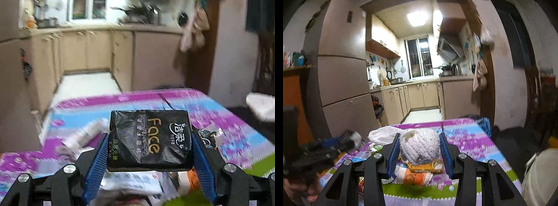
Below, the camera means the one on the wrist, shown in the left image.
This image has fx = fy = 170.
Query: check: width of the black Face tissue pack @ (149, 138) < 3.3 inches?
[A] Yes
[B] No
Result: [A]
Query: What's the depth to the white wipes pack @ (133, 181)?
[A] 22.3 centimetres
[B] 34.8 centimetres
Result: [A]
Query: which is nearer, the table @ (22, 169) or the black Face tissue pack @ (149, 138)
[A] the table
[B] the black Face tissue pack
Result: [B]
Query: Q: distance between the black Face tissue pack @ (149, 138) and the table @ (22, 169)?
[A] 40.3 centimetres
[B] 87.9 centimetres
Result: [A]
